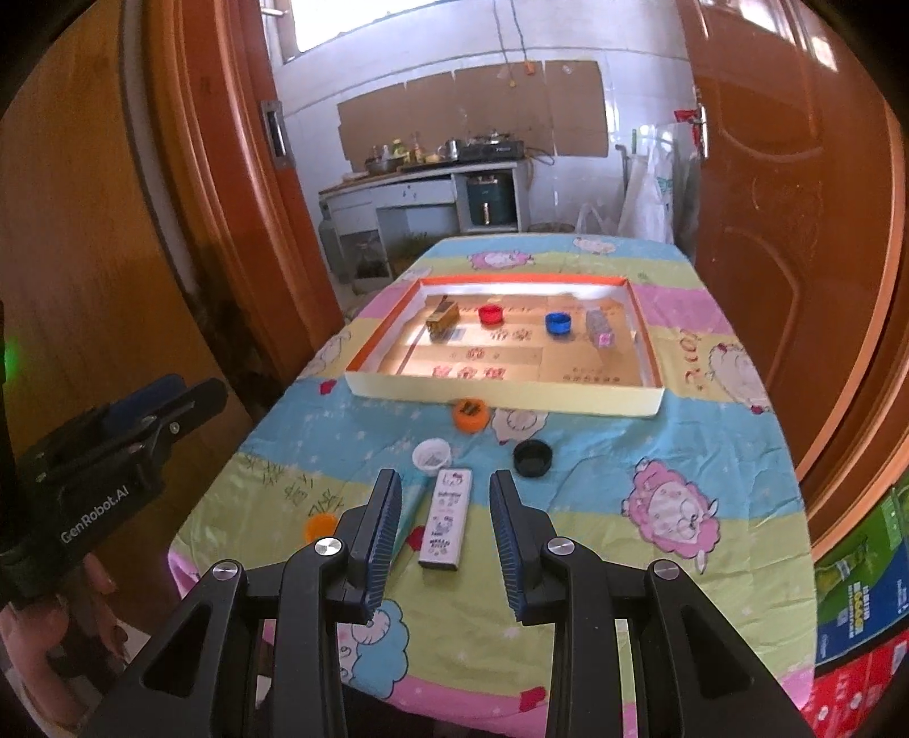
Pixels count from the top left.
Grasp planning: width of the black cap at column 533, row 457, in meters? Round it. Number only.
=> 0.03
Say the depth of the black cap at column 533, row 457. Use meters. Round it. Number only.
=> 0.26
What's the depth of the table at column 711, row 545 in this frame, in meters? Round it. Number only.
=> 0.17
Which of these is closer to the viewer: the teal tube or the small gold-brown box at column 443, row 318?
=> teal tube
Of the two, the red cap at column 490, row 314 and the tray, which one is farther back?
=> red cap
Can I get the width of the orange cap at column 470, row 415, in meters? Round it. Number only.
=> 0.03
